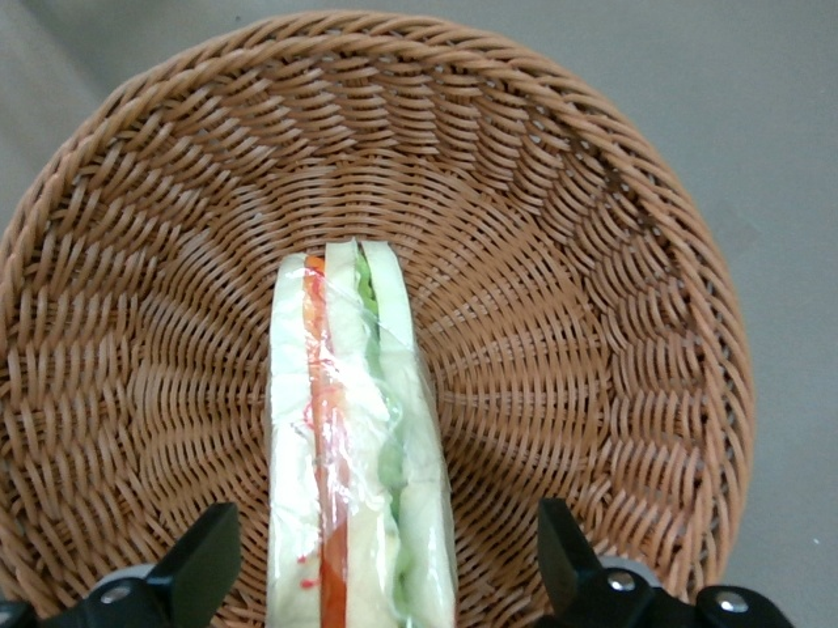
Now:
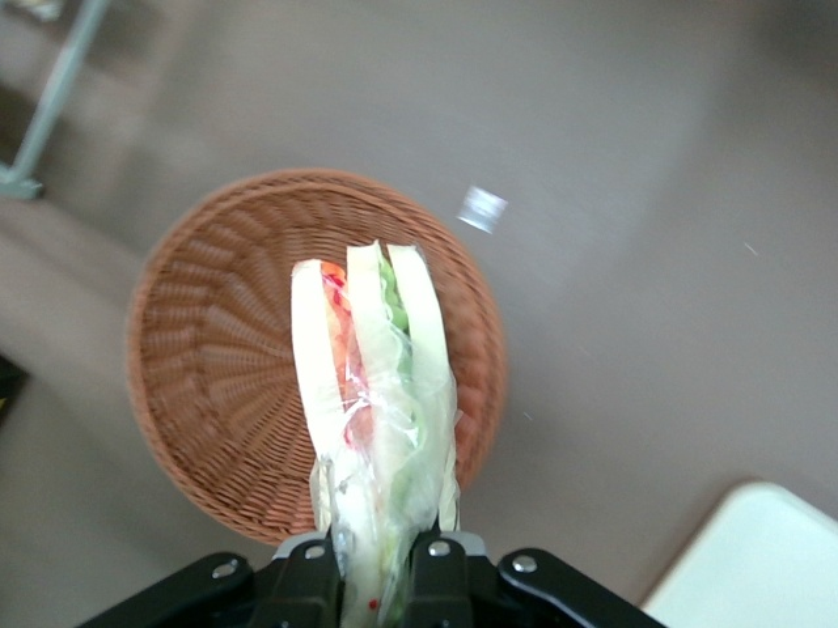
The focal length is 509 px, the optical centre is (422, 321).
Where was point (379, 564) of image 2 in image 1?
moved
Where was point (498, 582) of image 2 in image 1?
on the gripper
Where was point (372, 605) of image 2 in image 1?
moved
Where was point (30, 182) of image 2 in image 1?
out of view
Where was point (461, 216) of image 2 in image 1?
hidden
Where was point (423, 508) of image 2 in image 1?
moved
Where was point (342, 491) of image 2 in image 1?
moved
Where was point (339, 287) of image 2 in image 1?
moved
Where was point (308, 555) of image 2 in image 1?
on the gripper
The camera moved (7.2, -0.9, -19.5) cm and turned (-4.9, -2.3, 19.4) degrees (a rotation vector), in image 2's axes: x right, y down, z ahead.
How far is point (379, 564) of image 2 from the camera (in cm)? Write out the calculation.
Match in image 1: it moved, so can't triangulate
Depth by eye ~ 11.5 cm
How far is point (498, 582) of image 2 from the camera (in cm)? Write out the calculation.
Match in image 1: it moves with the camera, so can't triangulate
Depth by eye ~ 10.8 cm
